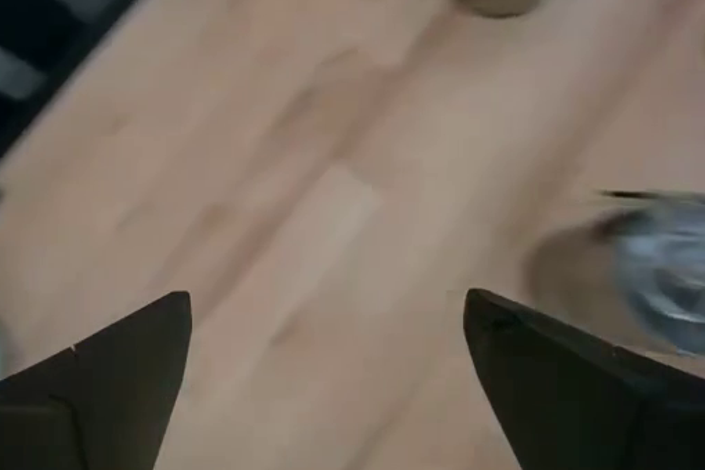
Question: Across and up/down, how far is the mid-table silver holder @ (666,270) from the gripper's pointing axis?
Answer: In the gripper frame, pointing the fingers straight at the mid-table silver holder @ (666,270) calls for a shift of 16.5 cm right and 3.3 cm down.

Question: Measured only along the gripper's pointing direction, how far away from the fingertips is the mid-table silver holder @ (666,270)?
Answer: The mid-table silver holder @ (666,270) is 9.2 cm ahead.

